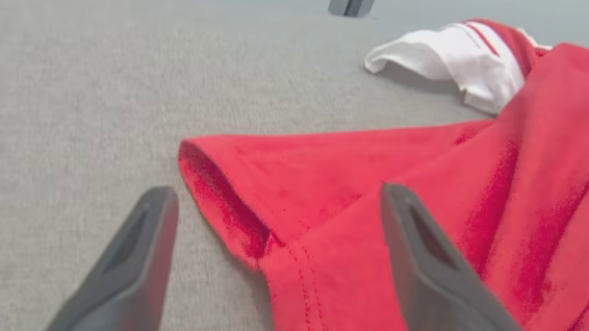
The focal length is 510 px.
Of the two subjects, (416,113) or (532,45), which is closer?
(416,113)

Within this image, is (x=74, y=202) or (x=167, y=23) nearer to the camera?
(x=74, y=202)

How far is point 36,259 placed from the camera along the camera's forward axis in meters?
0.183

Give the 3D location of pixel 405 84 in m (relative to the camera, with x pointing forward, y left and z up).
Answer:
(0.343, -0.075, 0.055)

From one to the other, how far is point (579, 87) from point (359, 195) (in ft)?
0.561

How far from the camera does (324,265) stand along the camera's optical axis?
0.184 metres

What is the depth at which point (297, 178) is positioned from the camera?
218mm

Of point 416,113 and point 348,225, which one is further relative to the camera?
point 416,113

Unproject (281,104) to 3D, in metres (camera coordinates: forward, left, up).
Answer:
(0.289, 0.007, 0.035)

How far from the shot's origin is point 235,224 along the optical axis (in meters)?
0.209

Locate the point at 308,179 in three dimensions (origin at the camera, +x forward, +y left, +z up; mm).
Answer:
(218, -6, -6)

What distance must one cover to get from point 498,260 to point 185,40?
0.753 feet

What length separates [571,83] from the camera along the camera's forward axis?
0.980 ft

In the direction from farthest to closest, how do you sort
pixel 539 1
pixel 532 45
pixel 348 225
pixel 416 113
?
pixel 539 1 > pixel 532 45 > pixel 416 113 > pixel 348 225

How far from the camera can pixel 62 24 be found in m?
0.310

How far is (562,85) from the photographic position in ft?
0.964

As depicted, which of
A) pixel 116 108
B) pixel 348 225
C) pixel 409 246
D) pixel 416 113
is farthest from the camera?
pixel 416 113

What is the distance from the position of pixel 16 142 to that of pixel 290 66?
0.169 meters

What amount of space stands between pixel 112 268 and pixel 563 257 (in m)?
0.175

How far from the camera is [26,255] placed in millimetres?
183

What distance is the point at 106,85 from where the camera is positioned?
0.266 meters

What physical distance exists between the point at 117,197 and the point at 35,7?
0.598 feet

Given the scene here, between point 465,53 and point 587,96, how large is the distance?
0.242 feet
